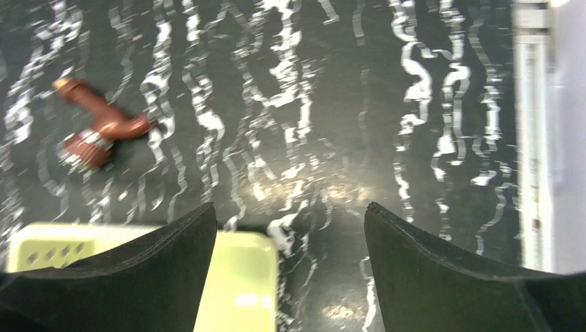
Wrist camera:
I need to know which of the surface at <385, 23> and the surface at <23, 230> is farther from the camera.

The surface at <385, 23>.

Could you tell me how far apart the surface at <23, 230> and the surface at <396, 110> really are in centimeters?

34.4 cm.

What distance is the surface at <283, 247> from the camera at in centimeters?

30.3 cm.

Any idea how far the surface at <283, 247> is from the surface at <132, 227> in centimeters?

16.1 cm.

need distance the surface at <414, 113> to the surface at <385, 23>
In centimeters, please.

10.2 cm.

